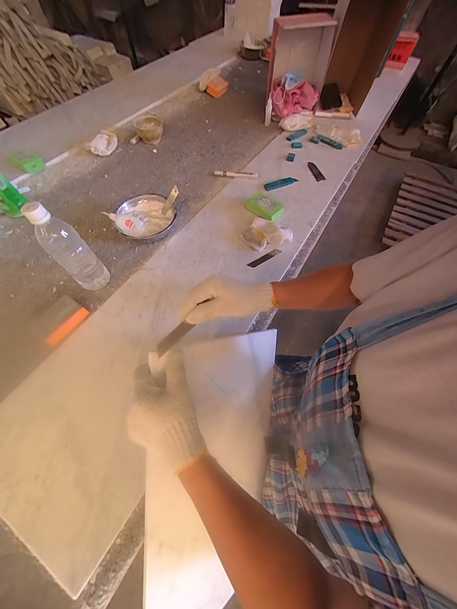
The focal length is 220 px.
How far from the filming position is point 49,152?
811 millimetres

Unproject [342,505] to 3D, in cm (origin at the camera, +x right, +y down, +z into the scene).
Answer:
(9.3, 16.4, 17.9)

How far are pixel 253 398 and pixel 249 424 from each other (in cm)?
5.6

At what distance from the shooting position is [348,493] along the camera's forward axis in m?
0.18

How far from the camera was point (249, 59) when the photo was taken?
112.6 cm

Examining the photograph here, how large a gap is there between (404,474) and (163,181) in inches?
32.20

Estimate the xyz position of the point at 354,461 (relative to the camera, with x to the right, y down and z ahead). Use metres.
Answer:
(0.104, 0.130, 0.182)

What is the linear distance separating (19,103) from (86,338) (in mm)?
2543

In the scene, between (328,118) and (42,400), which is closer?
(42,400)

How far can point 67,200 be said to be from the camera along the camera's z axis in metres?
0.65

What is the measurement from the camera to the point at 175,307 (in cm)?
48.8

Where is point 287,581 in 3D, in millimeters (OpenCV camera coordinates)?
(53, 254, 201)

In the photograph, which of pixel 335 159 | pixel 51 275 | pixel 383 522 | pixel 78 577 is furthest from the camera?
pixel 335 159

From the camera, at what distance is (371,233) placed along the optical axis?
1710 millimetres

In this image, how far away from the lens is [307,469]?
223 mm

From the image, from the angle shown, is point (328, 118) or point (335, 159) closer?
point (335, 159)

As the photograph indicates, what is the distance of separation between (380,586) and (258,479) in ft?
1.39

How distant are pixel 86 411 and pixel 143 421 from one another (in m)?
0.20

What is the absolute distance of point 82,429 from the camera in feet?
1.25

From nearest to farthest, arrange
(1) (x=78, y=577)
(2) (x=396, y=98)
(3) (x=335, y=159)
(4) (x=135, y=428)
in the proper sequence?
(4) (x=135, y=428) → (1) (x=78, y=577) → (3) (x=335, y=159) → (2) (x=396, y=98)

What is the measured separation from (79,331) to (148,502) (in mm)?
328

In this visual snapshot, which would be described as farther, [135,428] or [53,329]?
[53,329]

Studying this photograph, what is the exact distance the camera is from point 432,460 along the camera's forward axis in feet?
0.48
